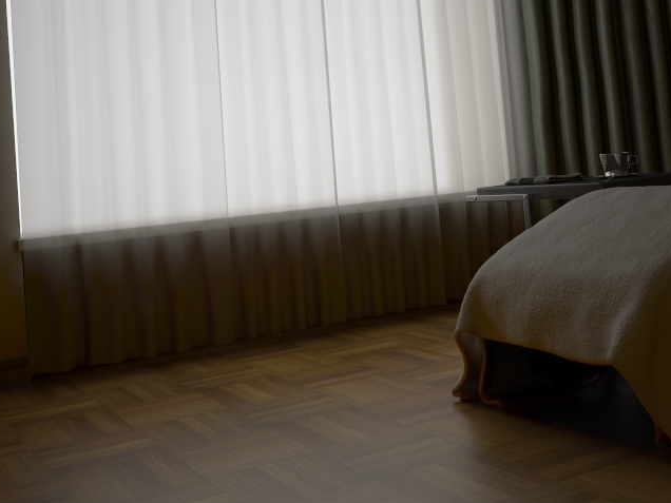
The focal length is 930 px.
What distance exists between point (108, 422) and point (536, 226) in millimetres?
1256

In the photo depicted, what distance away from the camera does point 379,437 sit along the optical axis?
2247mm

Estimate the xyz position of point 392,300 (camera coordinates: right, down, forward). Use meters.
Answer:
(0.23, 0.19, 3.76)

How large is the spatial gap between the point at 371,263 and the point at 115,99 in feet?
3.85

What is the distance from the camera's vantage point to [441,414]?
7.82 ft

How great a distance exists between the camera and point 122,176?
3.23m

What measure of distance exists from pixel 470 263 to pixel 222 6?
4.78 ft

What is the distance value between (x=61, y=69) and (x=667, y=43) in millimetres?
2462

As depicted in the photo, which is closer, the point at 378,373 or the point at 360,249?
the point at 378,373

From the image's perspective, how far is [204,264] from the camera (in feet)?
11.1

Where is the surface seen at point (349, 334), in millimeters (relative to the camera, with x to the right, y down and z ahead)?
(54, 306, 3573)

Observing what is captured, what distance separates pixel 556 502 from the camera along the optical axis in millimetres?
1753

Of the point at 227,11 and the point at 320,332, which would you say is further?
the point at 320,332

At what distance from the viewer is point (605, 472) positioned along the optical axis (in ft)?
6.16

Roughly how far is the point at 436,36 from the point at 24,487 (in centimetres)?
246

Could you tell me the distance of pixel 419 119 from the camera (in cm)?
377

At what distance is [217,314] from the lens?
3.37 m

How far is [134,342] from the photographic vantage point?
10.7 feet

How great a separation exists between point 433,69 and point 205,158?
109 cm

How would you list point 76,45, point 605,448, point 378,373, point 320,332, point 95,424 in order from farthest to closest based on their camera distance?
point 320,332
point 76,45
point 378,373
point 95,424
point 605,448

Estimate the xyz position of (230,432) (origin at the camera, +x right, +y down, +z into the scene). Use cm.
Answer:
(-26, 44, 240)

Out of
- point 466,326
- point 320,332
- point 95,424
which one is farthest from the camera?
point 320,332

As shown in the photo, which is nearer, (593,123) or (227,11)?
(227,11)
